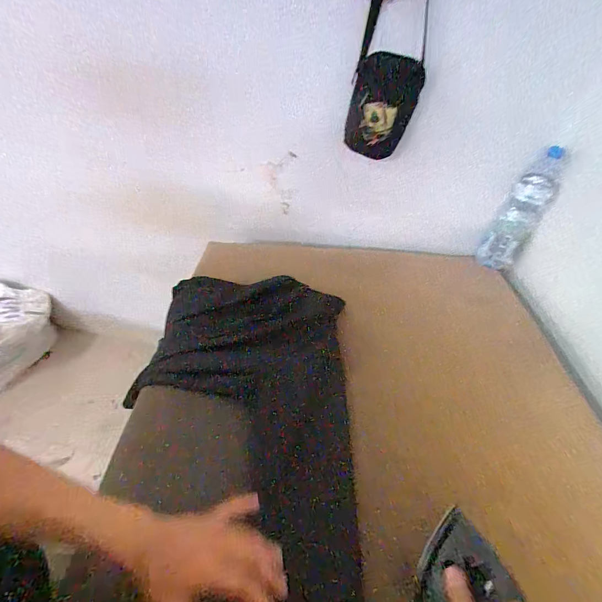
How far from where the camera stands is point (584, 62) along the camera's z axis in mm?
681

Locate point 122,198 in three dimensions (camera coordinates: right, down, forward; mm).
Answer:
(-593, -342, 1109)

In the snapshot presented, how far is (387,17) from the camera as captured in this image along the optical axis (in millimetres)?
677

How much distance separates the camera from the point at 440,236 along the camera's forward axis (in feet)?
3.308

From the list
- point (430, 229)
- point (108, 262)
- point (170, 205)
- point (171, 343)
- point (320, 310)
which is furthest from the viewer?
point (108, 262)

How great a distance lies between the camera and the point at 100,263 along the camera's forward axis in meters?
1.565

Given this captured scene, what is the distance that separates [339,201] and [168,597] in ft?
3.068

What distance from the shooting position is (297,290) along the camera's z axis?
75.3 centimetres

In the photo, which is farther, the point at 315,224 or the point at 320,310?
the point at 315,224

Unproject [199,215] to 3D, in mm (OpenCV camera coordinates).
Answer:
(-333, -282, 1097)

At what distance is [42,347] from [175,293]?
3.931 ft

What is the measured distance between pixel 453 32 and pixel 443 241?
0.509 metres

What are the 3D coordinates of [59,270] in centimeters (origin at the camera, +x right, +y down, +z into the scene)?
(-118.0, -14.7, 163.2)

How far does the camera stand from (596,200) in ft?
2.524

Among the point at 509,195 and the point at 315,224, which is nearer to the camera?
the point at 509,195

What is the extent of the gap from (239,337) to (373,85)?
61.0 cm

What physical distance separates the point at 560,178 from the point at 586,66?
21.8 cm

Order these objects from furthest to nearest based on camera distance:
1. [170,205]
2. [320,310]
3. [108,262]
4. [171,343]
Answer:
[108,262]
[170,205]
[320,310]
[171,343]

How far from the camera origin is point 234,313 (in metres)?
0.706

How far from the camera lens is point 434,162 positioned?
0.893 meters

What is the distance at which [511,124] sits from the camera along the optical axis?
0.803 m

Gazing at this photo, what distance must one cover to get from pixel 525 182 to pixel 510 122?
147mm

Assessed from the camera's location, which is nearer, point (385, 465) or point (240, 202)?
point (385, 465)
